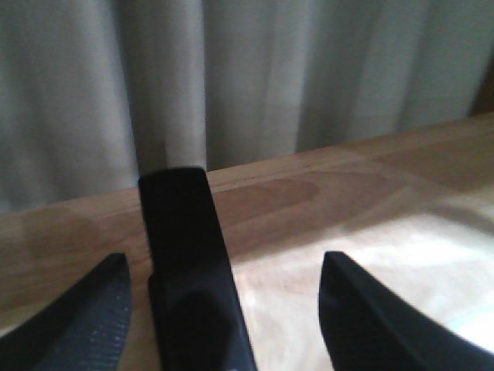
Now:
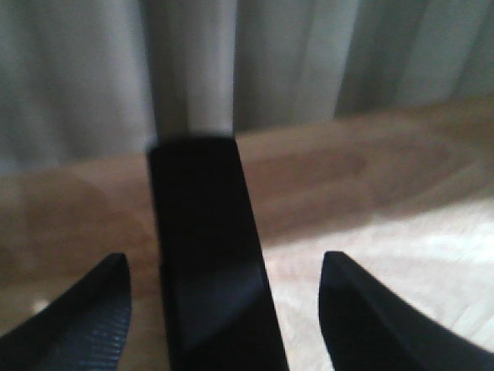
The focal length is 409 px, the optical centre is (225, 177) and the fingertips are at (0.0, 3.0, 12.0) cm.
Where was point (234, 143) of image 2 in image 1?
[204, 174]
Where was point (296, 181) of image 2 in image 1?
[259, 206]
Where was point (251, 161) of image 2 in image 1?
[220, 191]
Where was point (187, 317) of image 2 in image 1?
[173, 307]
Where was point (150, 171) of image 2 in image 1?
[139, 194]
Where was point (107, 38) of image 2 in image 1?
[93, 91]
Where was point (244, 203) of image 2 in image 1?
[214, 219]
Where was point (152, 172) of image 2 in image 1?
[140, 195]
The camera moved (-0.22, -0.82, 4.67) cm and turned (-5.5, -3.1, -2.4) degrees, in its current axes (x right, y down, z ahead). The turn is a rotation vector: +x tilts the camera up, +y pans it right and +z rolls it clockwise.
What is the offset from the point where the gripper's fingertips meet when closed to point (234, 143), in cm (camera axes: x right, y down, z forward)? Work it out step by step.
In image 1: (204, 174)
Lens distortion: small
With the camera's turn undone = (204, 174) rotated by (5.5, 3.1, 2.4) degrees = (227, 134)
Parallax in y = 134 − 143 = -9 px, too small to triangulate
Depth ≈ 16.4 cm
Right of the camera = (x − centre x) × depth ÷ focal length = (234 − 225) × 16.4 ÷ 409 = 0.4 cm
Down from the camera = (y − centre y) × depth ÷ focal length = (143 − 177) × 16.4 ÷ 409 = -1.4 cm
From the fingertips = (right, down, depth) − fingertips = (0.4, -1.4, 16.4) − (0.0, 3.0, 12.0) = (0.4, -4.4, 4.4) cm
Would closing now pinch that exact spot? no
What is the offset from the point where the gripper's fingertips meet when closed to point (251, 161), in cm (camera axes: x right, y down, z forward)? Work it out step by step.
In image 1: (220, 191)
Lens distortion: small
With the camera's turn undone = (220, 191) rotated by (5.5, 3.1, 2.4) degrees = (242, 152)
Parallax in x = 242 − 251 = -9 px, too small to triangulate
Depth ≈ 26.9 cm
Right of the camera = (x − centre x) × depth ÷ focal length = (251 − 225) × 26.9 ÷ 409 = 1.7 cm
Down from the camera = (y − centre y) × depth ÷ focal length = (161 − 177) × 26.9 ÷ 409 = -1.1 cm
From the fingertips = (right, down, depth) − fingertips = (1.7, -1.1, 26.9) − (0.0, 3.0, 12.0) = (1.7, -4.1, 14.9) cm
Would closing now pinch that exact spot? no
